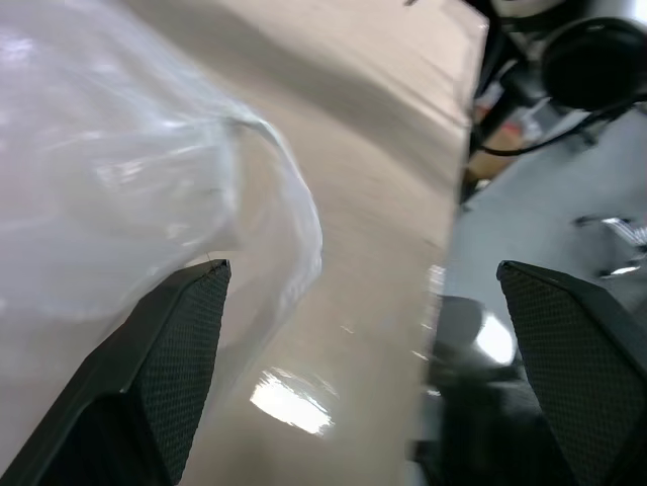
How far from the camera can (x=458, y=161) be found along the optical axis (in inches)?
12.31

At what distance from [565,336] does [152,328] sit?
0.247 ft

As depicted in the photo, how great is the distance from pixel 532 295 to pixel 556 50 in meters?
0.216

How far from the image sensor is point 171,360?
68 mm

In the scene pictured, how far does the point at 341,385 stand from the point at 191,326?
10.9 cm

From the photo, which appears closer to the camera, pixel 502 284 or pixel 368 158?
pixel 502 284

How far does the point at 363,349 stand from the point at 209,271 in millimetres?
112

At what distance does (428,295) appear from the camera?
224mm

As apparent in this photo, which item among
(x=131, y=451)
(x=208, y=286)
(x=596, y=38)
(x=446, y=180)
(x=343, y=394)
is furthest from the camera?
(x=446, y=180)

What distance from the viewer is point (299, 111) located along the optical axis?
0.256m

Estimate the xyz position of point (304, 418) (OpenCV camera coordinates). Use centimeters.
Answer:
(-0.7, 6.9, 15.6)

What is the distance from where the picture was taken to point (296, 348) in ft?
0.558

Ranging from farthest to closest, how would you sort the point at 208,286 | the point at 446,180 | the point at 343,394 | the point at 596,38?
1. the point at 446,180
2. the point at 596,38
3. the point at 343,394
4. the point at 208,286

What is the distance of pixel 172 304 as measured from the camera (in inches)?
2.83

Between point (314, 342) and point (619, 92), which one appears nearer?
point (314, 342)

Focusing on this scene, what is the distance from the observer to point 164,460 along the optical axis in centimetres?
6.4

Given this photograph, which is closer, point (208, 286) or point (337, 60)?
point (208, 286)

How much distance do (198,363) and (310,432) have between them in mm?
91

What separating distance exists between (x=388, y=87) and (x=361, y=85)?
3.0cm

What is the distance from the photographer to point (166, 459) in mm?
64

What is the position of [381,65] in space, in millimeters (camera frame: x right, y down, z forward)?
(50, -151, 341)

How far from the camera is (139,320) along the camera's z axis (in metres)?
0.069

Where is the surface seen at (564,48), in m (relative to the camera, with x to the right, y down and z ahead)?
(0.142, -0.114, 0.233)
